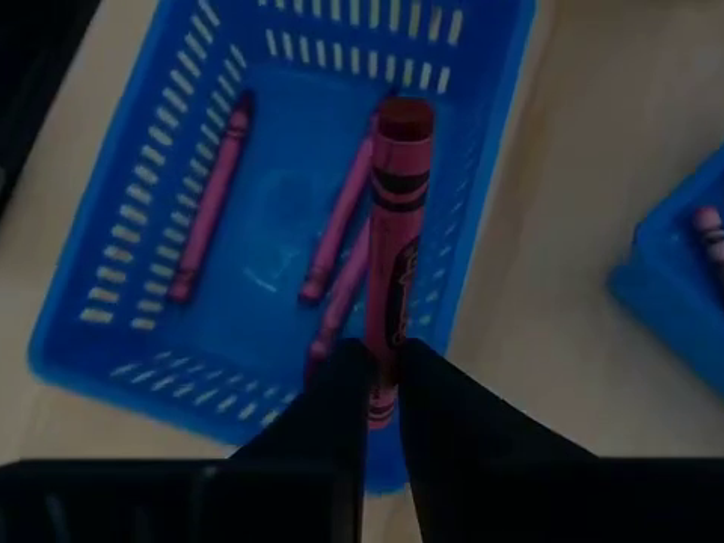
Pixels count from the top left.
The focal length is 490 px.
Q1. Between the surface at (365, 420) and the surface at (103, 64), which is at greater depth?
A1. The surface at (103, 64).

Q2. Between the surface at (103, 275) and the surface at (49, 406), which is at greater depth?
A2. The surface at (49, 406).

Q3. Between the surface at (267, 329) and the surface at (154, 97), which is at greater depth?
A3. The surface at (267, 329).

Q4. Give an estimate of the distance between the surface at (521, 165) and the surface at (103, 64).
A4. 186 millimetres.

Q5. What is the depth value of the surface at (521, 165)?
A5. 196 millimetres.

